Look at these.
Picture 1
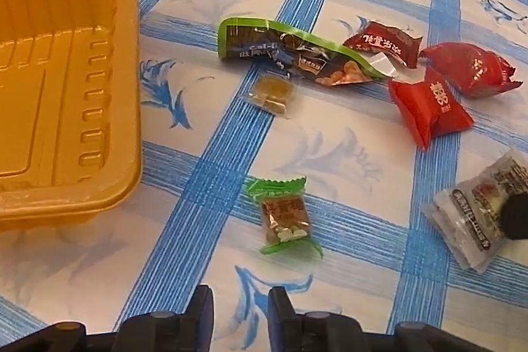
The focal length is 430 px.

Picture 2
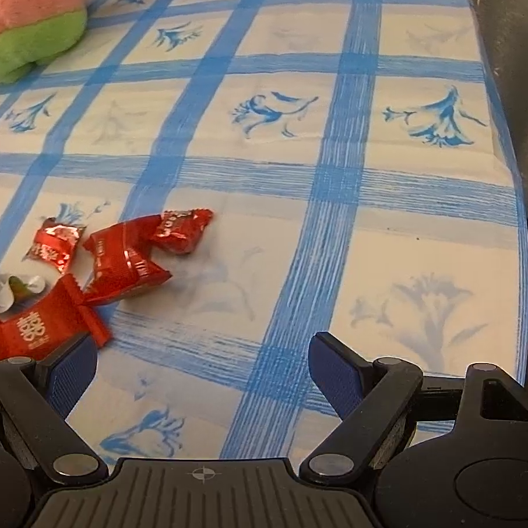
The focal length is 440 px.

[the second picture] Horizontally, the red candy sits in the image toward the left.
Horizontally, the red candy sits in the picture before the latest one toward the right.
